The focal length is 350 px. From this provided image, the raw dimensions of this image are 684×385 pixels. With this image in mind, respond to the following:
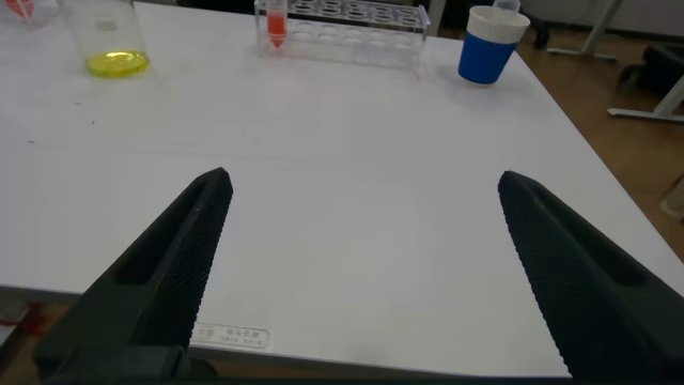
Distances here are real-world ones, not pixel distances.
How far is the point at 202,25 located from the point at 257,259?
479 mm

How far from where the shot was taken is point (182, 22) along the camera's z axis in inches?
22.30

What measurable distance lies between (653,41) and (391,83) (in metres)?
4.071

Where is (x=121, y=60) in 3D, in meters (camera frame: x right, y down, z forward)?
(-0.263, -0.164, 0.414)

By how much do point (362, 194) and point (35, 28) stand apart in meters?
0.557

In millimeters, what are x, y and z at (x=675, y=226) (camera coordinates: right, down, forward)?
(1351, 119, 1378)

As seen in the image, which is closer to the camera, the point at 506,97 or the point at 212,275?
the point at 212,275

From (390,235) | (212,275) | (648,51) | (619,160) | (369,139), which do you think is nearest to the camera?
(212,275)

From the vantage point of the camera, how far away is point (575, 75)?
2380 millimetres

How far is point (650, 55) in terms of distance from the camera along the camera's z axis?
2150 millimetres

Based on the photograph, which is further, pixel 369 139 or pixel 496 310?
pixel 369 139

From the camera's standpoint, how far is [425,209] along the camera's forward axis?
0.310m

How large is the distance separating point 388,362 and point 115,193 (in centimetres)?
25.3

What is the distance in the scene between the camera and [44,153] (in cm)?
31.6

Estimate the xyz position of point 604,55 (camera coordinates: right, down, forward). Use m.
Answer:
(2.092, -1.115, 2.708)

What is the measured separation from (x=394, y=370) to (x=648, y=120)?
257.4 cm

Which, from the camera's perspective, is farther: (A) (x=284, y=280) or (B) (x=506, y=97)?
(B) (x=506, y=97)

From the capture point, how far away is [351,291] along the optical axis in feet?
0.803

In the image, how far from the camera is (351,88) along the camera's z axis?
0.460 meters

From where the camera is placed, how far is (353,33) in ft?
1.861

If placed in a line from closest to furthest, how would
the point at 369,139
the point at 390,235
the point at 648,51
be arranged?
the point at 390,235, the point at 369,139, the point at 648,51

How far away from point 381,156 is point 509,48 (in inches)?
10.13

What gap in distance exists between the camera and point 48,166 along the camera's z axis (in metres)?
0.305
